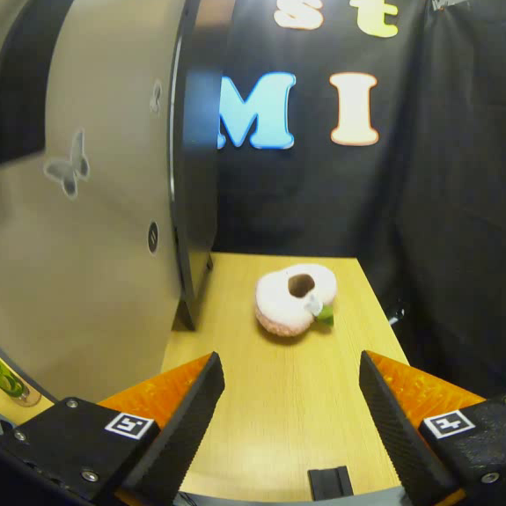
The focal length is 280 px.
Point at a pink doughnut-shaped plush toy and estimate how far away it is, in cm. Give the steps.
Pixel: (296, 289)
Endpoints: (255, 300), (333, 300)
Span in the image = 333 - 255 = 78 px
Physical span ≈ 15.0 cm
Distance from the camera = focal length × physical span / span in the image = 280 × 15.0 / 78 = 53.8 cm
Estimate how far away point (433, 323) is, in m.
0.75
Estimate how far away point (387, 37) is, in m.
0.76
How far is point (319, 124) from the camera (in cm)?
83.8
